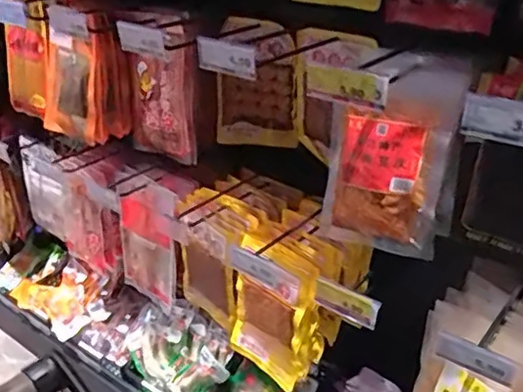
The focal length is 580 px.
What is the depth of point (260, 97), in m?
1.089
